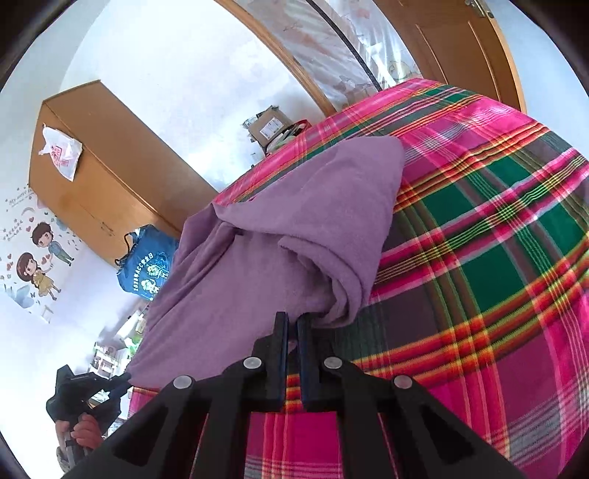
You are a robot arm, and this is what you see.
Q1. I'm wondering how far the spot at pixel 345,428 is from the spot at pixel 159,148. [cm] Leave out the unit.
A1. 165.2

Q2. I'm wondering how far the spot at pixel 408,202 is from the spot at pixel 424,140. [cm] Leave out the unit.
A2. 11.1

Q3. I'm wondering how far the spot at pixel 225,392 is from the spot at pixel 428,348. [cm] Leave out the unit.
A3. 10.8

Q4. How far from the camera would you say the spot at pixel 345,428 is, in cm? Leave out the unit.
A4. 5.0

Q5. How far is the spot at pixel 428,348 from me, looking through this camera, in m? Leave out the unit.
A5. 0.105

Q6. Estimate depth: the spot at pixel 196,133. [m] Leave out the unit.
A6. 1.228

